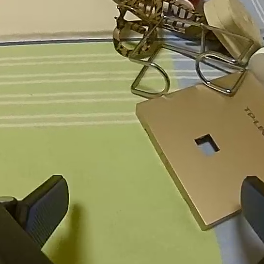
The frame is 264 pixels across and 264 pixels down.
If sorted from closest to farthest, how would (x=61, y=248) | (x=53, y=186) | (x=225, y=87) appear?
(x=53, y=186)
(x=61, y=248)
(x=225, y=87)

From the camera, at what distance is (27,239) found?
8.0 centimetres

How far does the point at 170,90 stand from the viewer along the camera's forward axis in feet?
0.780

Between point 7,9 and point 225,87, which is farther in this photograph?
point 7,9

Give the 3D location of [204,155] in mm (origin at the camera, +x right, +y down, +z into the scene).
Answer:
(41, 13, 202)

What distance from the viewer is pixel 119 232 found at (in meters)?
0.183

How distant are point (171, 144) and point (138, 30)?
9.5cm

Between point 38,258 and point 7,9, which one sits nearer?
point 38,258

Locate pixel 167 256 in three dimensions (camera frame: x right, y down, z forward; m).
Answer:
(0.017, 0.064, 0.177)

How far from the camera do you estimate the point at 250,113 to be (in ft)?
0.724

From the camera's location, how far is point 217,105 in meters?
0.223

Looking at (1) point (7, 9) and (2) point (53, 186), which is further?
(1) point (7, 9)

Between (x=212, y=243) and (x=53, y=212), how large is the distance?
92mm

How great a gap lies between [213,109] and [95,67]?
85mm

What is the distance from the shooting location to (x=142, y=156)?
8.23 inches

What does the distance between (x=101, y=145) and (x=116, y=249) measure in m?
0.062

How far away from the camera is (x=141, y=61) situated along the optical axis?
0.249 meters

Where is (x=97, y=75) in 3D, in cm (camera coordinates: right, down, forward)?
(-2.3, -3.8, 24.1)

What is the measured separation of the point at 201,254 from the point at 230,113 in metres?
0.090

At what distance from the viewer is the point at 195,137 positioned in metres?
0.208

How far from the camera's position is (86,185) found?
19.7cm

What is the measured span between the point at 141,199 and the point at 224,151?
0.055 meters

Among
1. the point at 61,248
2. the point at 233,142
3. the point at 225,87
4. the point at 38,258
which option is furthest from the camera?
the point at 225,87
